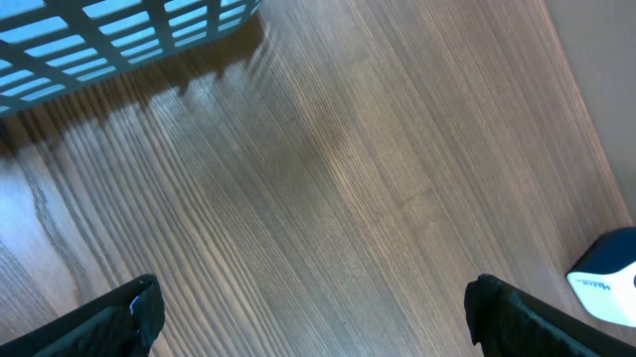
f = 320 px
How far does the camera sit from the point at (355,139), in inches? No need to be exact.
14 inches
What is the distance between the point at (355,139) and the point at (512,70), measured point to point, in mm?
247 millimetres
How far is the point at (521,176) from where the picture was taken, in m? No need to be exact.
0.42 metres
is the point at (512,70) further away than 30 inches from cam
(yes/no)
no
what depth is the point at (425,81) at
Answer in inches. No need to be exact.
15 inches
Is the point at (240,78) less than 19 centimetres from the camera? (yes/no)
no
